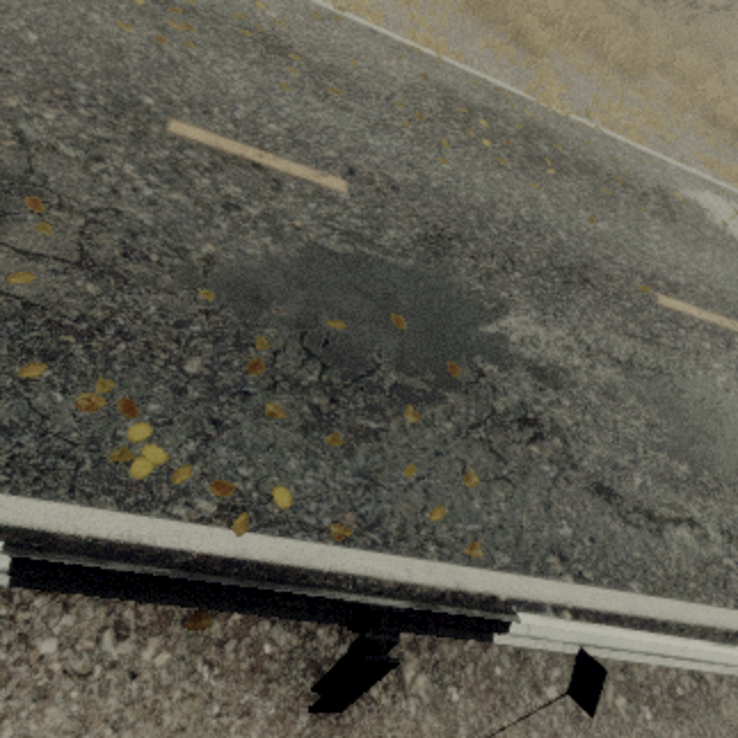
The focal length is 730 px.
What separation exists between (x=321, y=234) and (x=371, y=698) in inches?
147

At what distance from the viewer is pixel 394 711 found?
418 centimetres

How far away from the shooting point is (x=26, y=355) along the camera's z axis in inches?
183

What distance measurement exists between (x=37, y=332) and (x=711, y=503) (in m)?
5.37

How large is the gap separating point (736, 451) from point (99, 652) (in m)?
5.70

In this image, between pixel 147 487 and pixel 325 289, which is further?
pixel 325 289

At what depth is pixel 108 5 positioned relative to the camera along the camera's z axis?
7.25m

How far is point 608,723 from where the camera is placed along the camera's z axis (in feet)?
15.1

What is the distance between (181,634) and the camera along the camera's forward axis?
4057 millimetres

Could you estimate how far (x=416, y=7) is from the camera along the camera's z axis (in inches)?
420

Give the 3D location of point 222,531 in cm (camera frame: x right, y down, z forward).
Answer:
(-85, 98, 439)

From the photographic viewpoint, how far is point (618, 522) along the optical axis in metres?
5.55

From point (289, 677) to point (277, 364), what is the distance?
2141mm

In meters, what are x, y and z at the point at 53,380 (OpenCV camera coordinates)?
(-1.85, 0.10, 4.60)

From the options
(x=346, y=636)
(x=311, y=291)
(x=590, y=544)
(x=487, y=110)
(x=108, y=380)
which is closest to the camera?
(x=346, y=636)

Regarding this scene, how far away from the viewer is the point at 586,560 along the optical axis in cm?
521

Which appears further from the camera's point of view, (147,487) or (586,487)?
(586,487)

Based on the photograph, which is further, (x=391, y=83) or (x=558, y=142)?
(x=558, y=142)

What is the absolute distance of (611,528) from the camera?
548 centimetres

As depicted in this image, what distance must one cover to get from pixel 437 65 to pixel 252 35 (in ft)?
8.32

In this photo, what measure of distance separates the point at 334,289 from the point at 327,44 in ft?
12.9

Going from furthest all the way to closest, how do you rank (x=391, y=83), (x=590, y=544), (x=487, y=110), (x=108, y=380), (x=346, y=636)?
(x=487, y=110) > (x=391, y=83) > (x=590, y=544) > (x=108, y=380) > (x=346, y=636)

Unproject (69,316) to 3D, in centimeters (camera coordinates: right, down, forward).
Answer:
(-186, -30, 491)
